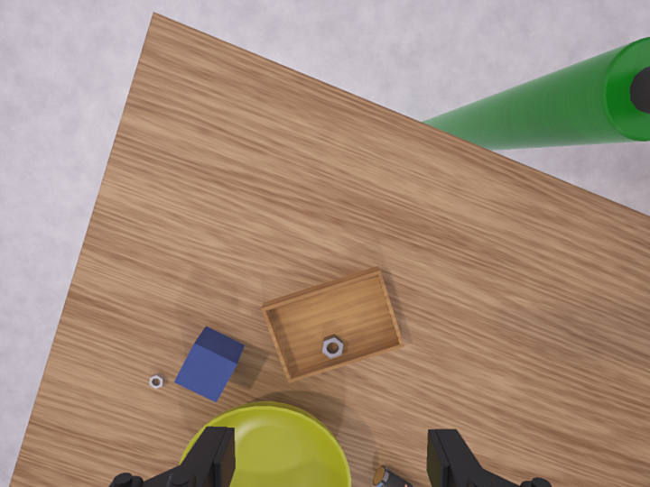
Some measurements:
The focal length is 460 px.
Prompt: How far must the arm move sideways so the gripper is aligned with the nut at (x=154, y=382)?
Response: 18.0 centimetres to the left

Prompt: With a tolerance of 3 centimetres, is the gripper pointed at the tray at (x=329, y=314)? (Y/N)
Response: N

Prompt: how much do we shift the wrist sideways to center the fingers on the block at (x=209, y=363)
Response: 11.1 centimetres to the left

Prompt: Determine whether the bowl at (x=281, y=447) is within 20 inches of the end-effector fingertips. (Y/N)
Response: Y

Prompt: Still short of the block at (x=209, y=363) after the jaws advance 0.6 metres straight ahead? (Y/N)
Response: N

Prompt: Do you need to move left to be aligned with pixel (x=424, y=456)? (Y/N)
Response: N

